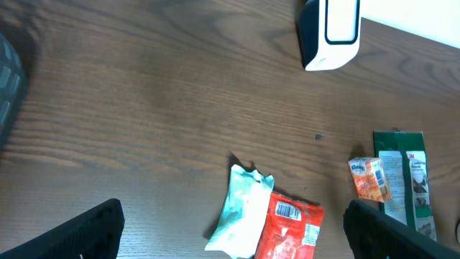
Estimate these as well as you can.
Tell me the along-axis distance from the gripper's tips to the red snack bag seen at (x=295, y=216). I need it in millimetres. 197
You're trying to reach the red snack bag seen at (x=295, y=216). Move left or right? right
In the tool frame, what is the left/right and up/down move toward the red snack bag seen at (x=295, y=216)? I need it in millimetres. right by 99 / down by 211
